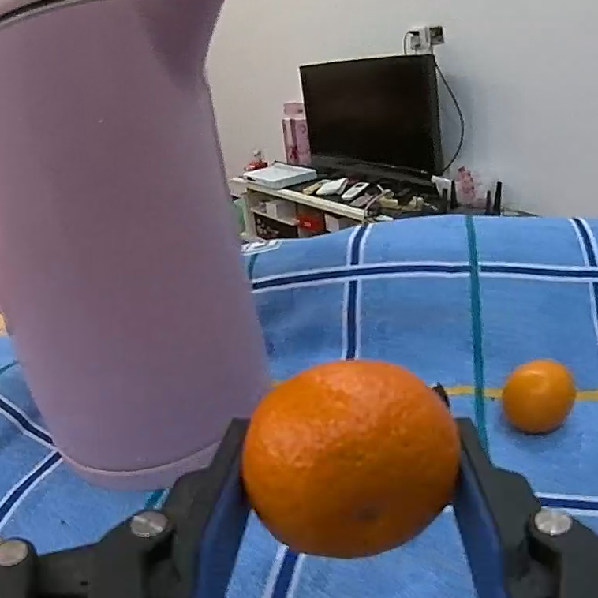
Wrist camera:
[request] Sliding the pink jug located at (72,110) straight sideways in the image until it meets the small orange located at (353,451), which direction would it travel: right or left?
A) right
B) left
[reply] A
[request] If the small orange located at (353,451) and the pink jug located at (72,110) were lined up directly in front of the lens without changing how far each is from it, which would be at least partly hidden, the small orange located at (353,451) or the pink jug located at (72,110)?
A) the pink jug
B) the small orange
[reply] A
[request] Compared with panning right, does panning the camera left carry more or less chance of the pink jug located at (72,110) blocking the middle of the view?
A) more
B) less
[reply] A
